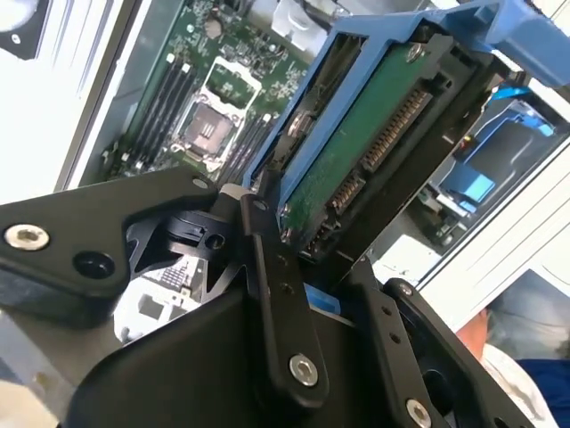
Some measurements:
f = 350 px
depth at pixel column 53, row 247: 7 centimetres
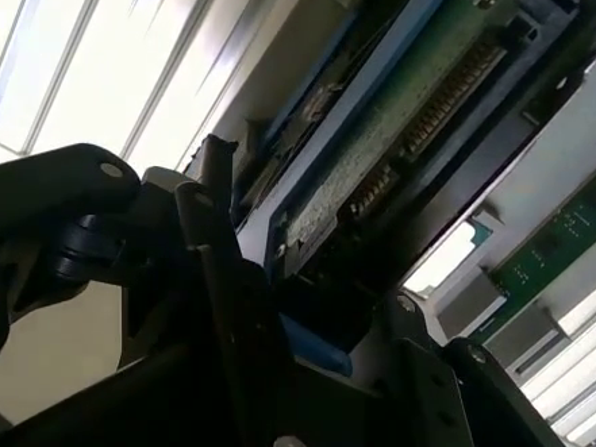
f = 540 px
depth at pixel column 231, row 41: 22 centimetres
